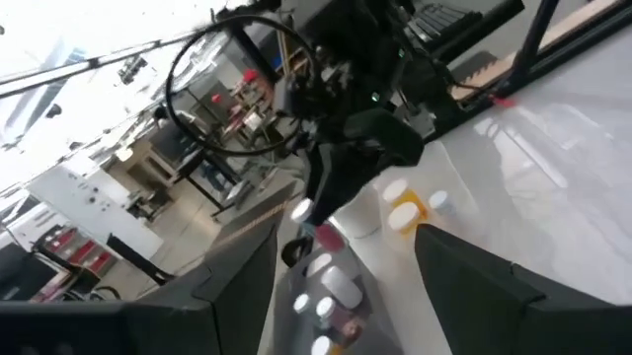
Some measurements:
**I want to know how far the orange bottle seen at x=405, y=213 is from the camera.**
1.4 feet

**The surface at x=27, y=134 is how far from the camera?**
13.6 feet

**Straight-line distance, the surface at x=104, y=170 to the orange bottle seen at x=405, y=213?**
18.6 feet

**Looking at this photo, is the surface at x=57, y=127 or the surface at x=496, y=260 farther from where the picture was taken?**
The surface at x=57, y=127

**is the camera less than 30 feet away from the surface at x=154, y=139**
Yes

